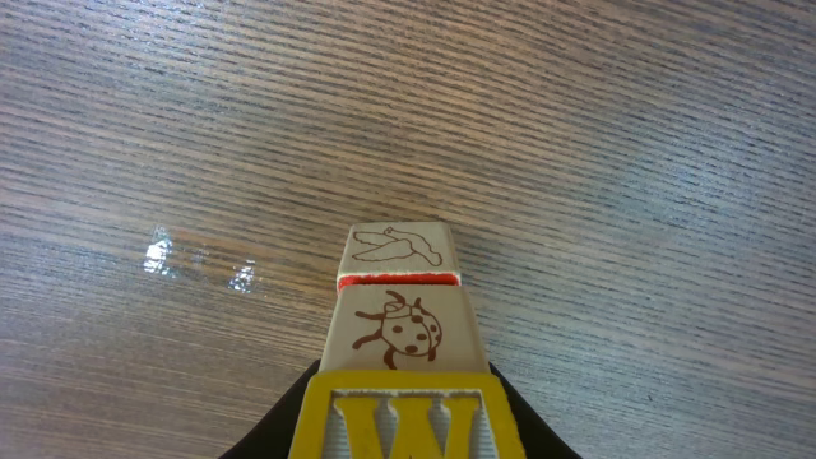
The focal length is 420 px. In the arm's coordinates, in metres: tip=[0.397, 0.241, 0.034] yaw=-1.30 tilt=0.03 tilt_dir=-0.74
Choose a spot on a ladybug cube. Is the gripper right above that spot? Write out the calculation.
Ladybug cube: at (406, 329)
Where the gripper would land: (401, 282)
Offset right in the image ≈ 0.001 m
Offset up in the image ≈ 0.022 m (measured in the arm's xy plane; from this camera angle, the point appears below the landing spot)
Image right, in the arm's axes = (cos(yaw), sin(yaw)) = (cos(-1.30), sin(-1.30)) = (0.267, -0.964)
Image up, in the arm's axes = (-sin(yaw), cos(yaw)) = (0.964, 0.267)
Move = offset right × image right + offset up × image up = 0.001 × (0.267, -0.964) + 0.022 × (0.964, 0.267) = (0.021, 0.005) m
Goal = tip + move = (0.397, 0.241) + (0.021, 0.005) = (0.418, 0.246) m
Length of the move = √(0.021² + 0.005²) = 0.022 m
Lined up (within 0.02 m)? 0.022 ≥ 0.02, so no
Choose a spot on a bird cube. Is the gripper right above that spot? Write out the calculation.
Bird cube: at (395, 247)
Where the gripper would land: (401, 282)
Offset right in the image ≈ -0.001 m
Offset up in the image ≈ 0.022 m
Image right, in the arm's axes = (cos(yaw), sin(yaw)) = (cos(-1.30), sin(-1.30)) = (0.267, -0.964)
Image up, in the arm's axes = (-sin(yaw), cos(yaw)) = (0.964, 0.267)
Move = offset right × image right + offset up × image up = -0.001 × (0.267, -0.964) + 0.022 × (0.964, 0.267) = (0.021, 0.007) m
Goal = tip + move = (0.397, 0.241) + (0.021, 0.007) = (0.418, 0.248) m
Length of the move = √(0.021² + 0.007²) = 0.022 m
Lined up (within 0.02 m)? 0.022 ≥ 0.02, so no
